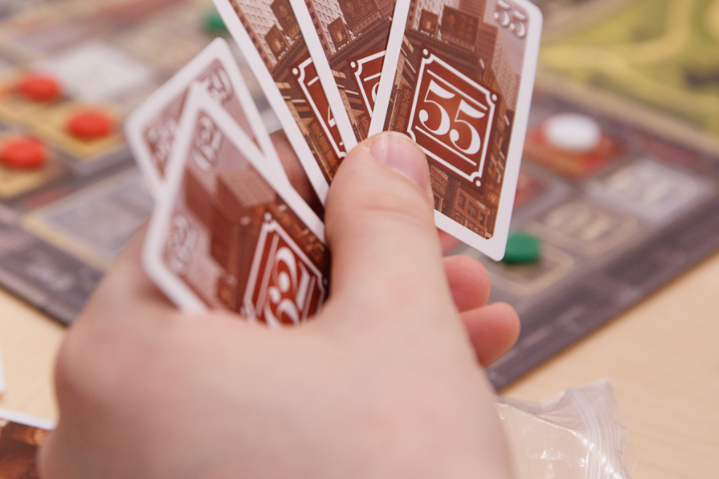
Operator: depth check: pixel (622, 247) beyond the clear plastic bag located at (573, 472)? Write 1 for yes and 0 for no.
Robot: 1
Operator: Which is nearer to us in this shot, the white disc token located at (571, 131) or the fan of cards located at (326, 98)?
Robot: The fan of cards
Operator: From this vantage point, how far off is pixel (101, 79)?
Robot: 56.7cm
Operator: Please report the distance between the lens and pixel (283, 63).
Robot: 36.8cm
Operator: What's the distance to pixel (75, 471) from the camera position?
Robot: 31.1cm
